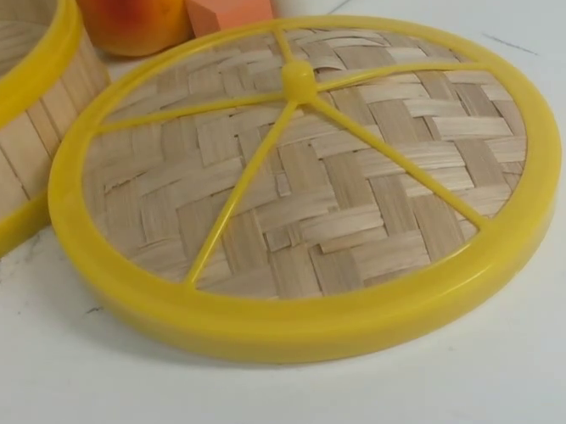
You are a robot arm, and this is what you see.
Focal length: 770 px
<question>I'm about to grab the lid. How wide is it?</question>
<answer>~209 mm</answer>
